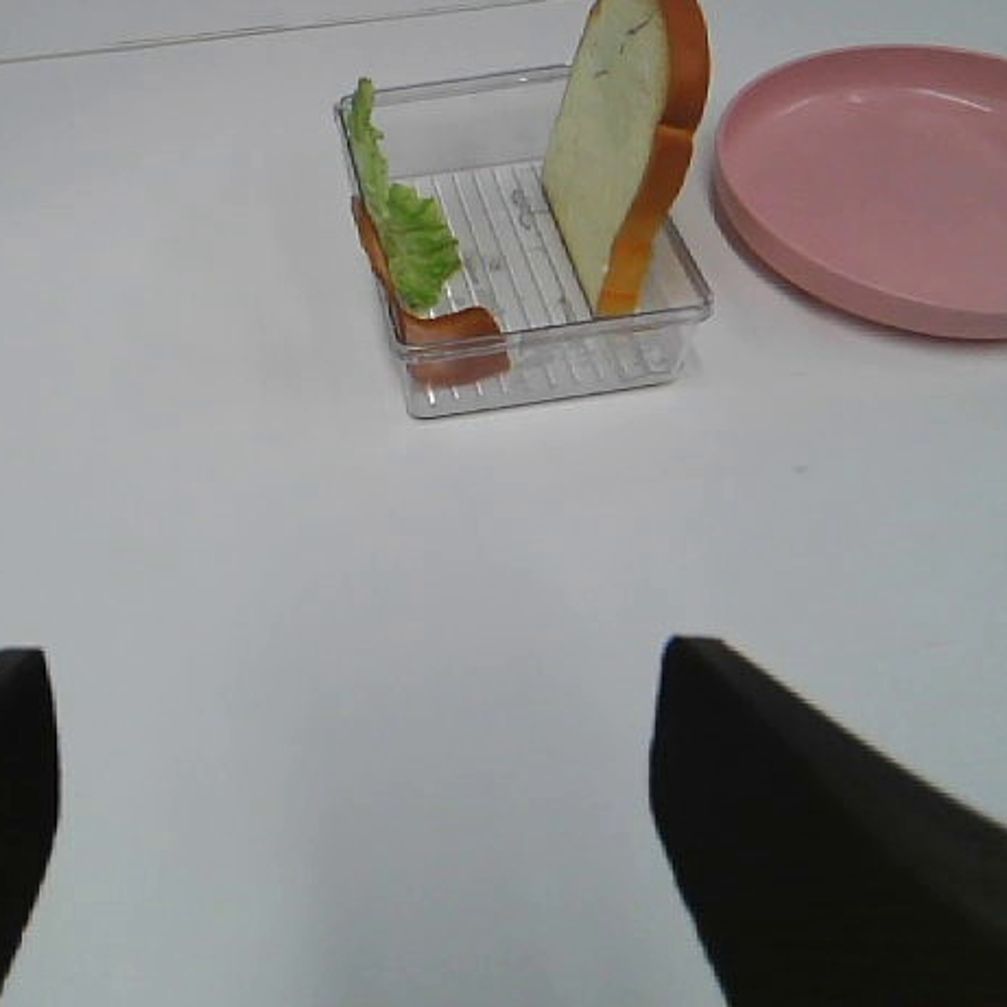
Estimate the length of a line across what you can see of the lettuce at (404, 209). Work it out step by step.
True size ~ 10.7 cm
Opposite edges: (357, 90), (439, 297)
Size in pixels = sqrt((439 - 357)**2 + (297 - 90)**2) = 223 px
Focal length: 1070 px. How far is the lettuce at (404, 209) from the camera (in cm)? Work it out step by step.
Distance = focal length * true size / size in pixels = 1070 * 10.7 / 223 = 51.3 cm
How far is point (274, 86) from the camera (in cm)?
65.3
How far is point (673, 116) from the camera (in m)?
0.431
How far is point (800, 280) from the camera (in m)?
0.503
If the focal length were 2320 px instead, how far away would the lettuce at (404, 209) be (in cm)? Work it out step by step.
Distance = focal length * true size / size in pixels = 2320 * 10.7 / 223 = 111.3 cm
